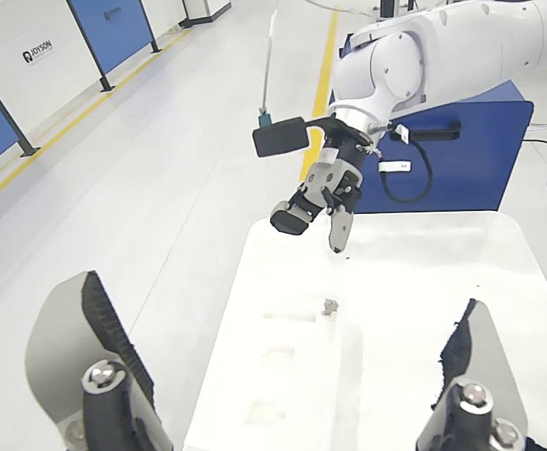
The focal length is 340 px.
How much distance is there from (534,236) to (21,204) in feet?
10.309

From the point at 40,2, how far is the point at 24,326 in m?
3.248

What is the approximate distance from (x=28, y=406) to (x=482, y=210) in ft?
5.492

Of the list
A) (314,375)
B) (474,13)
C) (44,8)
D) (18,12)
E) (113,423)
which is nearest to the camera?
(113,423)

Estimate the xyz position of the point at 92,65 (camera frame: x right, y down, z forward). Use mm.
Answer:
(-1995, -1756, 4079)

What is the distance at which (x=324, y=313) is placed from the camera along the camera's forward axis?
1.862ft

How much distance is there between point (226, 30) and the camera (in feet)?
18.549

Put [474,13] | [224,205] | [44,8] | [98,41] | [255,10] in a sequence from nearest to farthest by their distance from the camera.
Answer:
[474,13], [224,205], [44,8], [98,41], [255,10]

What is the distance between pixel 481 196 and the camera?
0.801 meters

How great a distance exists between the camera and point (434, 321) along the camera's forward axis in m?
0.554

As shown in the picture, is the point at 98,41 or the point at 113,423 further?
the point at 98,41

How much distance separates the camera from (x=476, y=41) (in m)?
0.409

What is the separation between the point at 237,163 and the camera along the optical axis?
2.382m

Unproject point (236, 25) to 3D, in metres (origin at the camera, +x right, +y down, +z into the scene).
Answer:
(-0.573, -3.103, 5.814)

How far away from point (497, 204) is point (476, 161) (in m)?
0.137

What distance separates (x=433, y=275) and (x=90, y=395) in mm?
661

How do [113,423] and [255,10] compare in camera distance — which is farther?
[255,10]

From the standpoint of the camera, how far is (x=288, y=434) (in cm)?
41.0

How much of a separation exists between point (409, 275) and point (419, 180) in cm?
26.9

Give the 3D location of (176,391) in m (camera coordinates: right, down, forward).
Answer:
(-0.351, 0.590, 1.154)

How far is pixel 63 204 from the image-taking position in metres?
2.377

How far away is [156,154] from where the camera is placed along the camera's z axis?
2.707 metres

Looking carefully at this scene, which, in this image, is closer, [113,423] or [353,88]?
[113,423]
